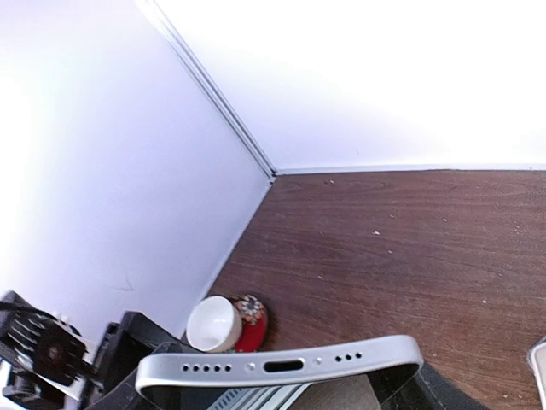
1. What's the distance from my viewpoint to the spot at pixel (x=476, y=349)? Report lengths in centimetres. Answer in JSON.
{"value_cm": 31.0}
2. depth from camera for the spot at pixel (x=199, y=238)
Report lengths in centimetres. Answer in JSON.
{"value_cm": 72.6}
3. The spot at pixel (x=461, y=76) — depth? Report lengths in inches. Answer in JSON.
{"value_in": 16.4}
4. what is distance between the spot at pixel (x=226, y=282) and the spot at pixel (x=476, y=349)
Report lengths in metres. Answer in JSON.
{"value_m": 0.544}
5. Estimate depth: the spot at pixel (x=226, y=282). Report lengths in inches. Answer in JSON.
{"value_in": 26.4}
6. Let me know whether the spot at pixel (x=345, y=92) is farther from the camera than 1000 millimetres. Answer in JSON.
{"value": false}
